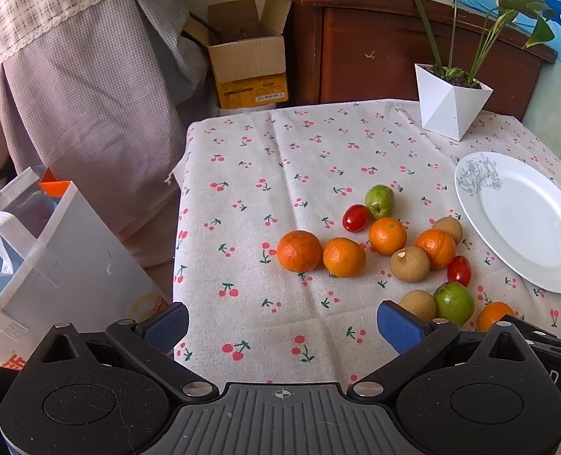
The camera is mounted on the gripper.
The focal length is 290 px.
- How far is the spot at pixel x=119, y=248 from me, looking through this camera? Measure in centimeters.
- 35 cm
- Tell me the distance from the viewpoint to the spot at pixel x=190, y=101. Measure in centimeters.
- 45 cm
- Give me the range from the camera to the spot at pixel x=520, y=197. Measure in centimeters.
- 25 cm
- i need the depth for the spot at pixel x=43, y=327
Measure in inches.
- 9 in
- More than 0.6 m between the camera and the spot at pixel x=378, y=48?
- nope
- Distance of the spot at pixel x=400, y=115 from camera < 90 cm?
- yep
